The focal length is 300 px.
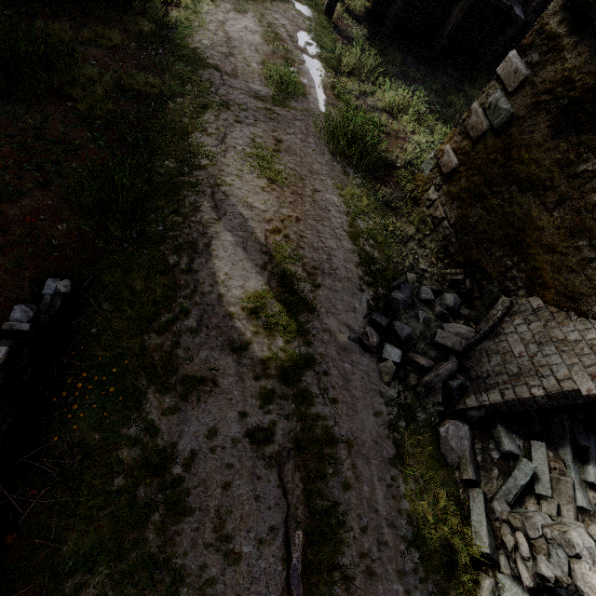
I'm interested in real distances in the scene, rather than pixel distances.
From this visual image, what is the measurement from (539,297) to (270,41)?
10.4 metres

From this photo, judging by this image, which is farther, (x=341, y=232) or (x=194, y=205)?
(x=341, y=232)

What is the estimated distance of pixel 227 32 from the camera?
28.9 feet

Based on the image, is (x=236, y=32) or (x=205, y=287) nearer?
(x=205, y=287)

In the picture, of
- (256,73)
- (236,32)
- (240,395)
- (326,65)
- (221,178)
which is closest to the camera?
(240,395)

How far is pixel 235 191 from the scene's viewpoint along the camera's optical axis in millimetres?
5754

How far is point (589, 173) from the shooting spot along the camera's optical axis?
4262 mm

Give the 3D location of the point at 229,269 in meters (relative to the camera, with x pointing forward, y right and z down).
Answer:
(4.79, -1.10, -0.46)

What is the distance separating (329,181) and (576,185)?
168 inches

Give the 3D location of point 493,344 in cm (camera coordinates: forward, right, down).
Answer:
(490, 321, 76)

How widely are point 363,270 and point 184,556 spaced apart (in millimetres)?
4700

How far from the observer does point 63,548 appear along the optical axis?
9.32 ft

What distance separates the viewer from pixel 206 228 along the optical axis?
16.6 ft

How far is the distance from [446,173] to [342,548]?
708 centimetres

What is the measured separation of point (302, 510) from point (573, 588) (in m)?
2.84

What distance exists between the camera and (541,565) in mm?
3270

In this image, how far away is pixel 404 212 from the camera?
7.18m

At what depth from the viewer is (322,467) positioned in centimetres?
375

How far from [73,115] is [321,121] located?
18.2 ft

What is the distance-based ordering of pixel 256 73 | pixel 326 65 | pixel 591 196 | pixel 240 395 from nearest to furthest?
pixel 240 395 < pixel 591 196 < pixel 256 73 < pixel 326 65

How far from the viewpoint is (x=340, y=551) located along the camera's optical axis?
333cm

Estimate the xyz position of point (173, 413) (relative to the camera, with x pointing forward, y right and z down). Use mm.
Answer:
(3561, -1485, 1374)
